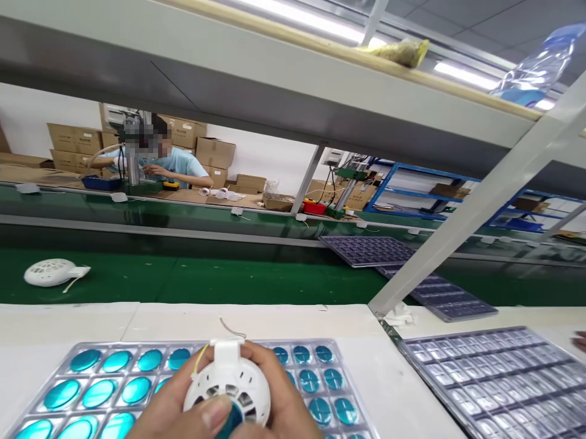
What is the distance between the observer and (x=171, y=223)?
53.23 inches

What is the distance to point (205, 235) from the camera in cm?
70.7

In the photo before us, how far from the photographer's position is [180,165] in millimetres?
1161

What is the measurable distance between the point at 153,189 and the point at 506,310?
1.416 metres

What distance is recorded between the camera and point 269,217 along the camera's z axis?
1.065 m

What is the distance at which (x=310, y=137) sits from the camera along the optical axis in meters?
0.795

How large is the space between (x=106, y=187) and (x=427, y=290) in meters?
1.345

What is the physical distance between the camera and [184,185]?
1250 mm

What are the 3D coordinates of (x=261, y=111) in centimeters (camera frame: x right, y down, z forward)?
(-11.0, -48.1, 63.5)

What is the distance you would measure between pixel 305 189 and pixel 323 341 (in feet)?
2.589

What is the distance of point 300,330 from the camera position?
0.345 meters

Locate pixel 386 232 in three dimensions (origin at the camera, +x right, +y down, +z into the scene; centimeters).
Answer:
(51.7, 9.7, 118.9)

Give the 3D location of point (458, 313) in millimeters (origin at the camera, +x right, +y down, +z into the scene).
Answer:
(402, 310, 542)

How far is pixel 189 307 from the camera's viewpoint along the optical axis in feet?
1.019

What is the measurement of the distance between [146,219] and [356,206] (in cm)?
296.4

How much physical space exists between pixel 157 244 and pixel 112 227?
0.542m

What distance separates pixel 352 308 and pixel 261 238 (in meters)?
0.410

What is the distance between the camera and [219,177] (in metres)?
2.313
